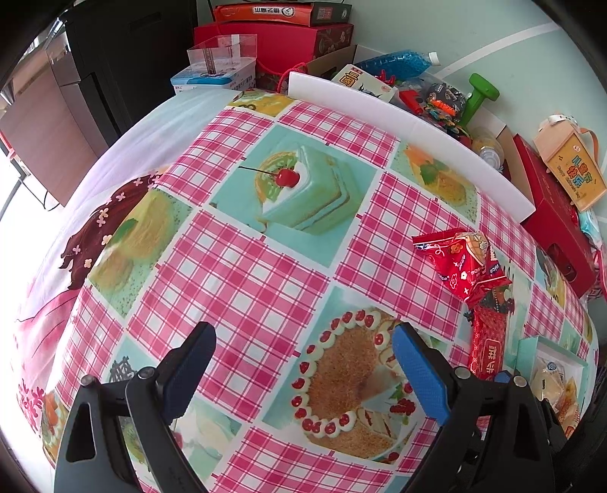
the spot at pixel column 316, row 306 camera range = 16.7 cm.
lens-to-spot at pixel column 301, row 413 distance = 13.7 cm.
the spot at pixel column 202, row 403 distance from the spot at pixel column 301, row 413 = 7.1 cm.
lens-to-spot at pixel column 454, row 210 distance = 20.4 cm.
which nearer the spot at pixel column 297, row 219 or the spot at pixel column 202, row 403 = The spot at pixel column 202, row 403.
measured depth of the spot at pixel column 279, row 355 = 15.2 cm.
